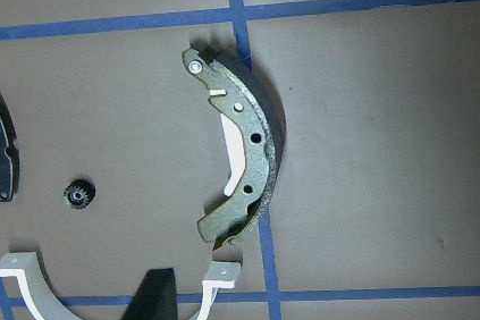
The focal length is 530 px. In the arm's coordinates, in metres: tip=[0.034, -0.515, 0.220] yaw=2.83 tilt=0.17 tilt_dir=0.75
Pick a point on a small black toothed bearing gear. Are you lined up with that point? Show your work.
Small black toothed bearing gear: pixel (78, 194)
Going straight down, the gripper lands at: (336, 86)
Gap right in the picture ≈ -0.205 m
Gap up in the picture ≈ -0.088 m
Picture right, in the arm's axes = (cos(yaw), sin(yaw)) = (cos(2.83), sin(2.83)) = (-0.952, 0.307)
Picture up, in the arm's axes = (-sin(yaw), cos(yaw)) = (-0.307, -0.952)
Move = gap right × picture right + gap up × picture up = -0.205 × (-0.952, 0.307) + (-0.088) × (-0.307, -0.952) = (0.222, 0.021) m
Goal = tip + move = (0.034, -0.515) + (0.222, 0.021) = (0.256, -0.494) m
Length of the move = √(0.222² + 0.021²) = 0.223 m
Lined up (within 0.02 m)? 0.223 ≥ 0.02, so no
